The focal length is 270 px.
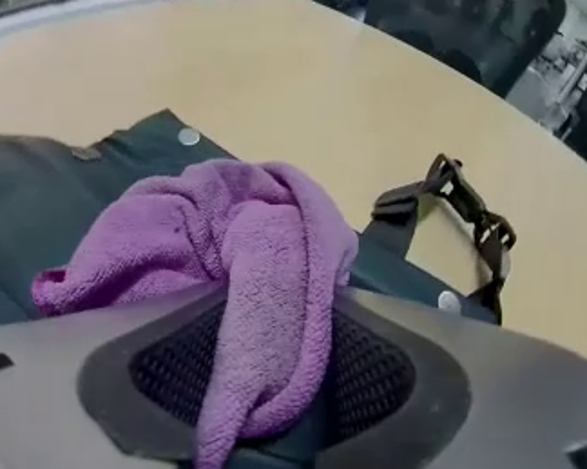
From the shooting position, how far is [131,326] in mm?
71

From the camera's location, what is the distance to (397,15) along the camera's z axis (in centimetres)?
53.8

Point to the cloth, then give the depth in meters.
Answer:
[232, 263], 0.106 meters

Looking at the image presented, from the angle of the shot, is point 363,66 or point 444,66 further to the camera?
point 444,66

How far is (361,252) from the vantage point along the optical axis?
186 millimetres

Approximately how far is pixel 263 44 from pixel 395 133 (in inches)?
10.37

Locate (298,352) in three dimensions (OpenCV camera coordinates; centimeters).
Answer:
(0.2, 4.1, 9.5)

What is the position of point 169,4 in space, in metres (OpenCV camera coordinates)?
(-0.263, -0.461, 0.399)

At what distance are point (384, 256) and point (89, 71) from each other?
378 mm

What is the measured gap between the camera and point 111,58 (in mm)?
264

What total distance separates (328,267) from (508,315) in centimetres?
20.4

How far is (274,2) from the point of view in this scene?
20.94 inches

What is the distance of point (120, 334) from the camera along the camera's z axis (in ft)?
0.219

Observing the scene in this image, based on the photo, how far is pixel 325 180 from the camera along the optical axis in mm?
240

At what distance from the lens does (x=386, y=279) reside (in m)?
0.175

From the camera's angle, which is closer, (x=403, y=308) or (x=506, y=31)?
(x=403, y=308)

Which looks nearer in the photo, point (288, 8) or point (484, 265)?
point (484, 265)
